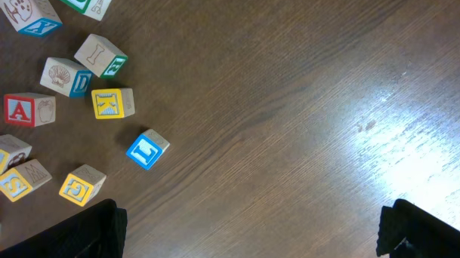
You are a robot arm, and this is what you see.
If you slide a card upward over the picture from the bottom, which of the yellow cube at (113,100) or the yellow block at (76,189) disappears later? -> The yellow cube
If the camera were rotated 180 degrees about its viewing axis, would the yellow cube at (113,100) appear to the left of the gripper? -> No
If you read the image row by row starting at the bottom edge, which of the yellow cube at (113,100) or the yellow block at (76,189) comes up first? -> The yellow block
